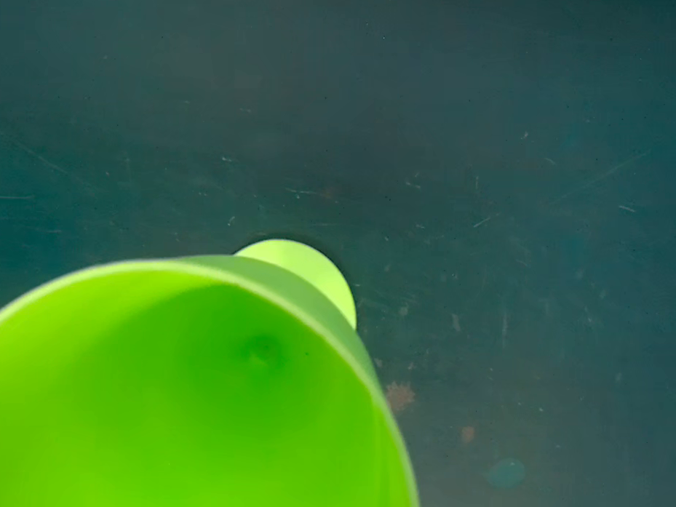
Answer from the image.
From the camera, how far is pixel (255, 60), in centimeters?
It's 23.6 cm away.
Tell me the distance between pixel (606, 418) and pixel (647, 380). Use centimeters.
Straight line: 2.7 cm.
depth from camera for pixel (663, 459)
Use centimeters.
It's roughly 24.8 cm from the lens.
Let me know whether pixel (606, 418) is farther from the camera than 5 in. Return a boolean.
true
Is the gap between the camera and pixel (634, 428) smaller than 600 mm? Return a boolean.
true
